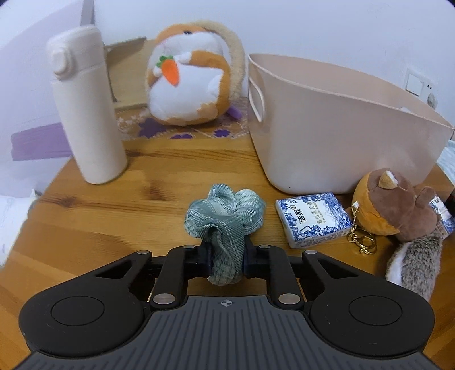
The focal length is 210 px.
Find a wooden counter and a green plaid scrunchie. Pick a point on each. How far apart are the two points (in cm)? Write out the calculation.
Wooden counter: at (85, 216), depth: about 19.3 cm
Green plaid scrunchie: at (224, 216), depth: about 12.4 cm
Offset in the image plane: about 15.3 cm
Depth offset = 19.3 - 12.4 = 6.9 cm
Total distance = sqrt(offset in the image plane^2 + depth offset^2) = sqrt(15.3^2 + 6.9^2) = 16.8 cm
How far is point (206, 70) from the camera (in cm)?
26.1
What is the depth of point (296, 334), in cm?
4.4
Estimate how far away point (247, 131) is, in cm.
32.6
